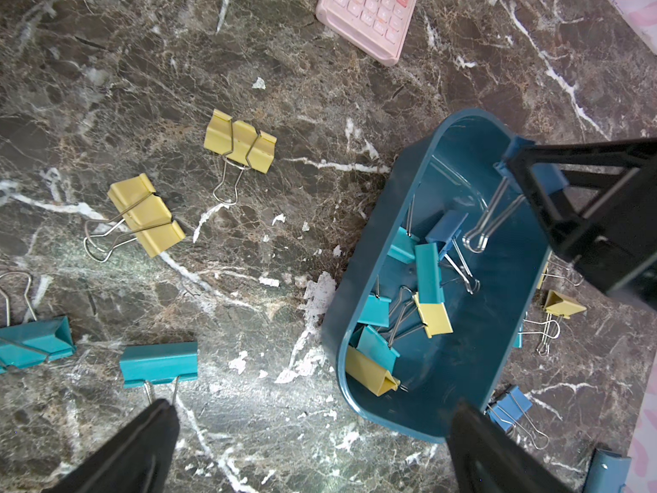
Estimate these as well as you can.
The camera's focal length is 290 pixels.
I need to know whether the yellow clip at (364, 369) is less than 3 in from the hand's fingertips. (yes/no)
No.
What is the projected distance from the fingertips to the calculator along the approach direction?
Approximately 9.1 in.
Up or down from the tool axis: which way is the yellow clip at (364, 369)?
Down.
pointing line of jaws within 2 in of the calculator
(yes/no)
No.
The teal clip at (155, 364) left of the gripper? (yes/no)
Yes.
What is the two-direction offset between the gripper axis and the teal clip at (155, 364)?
Left 4.4 in, then down 2.8 in.
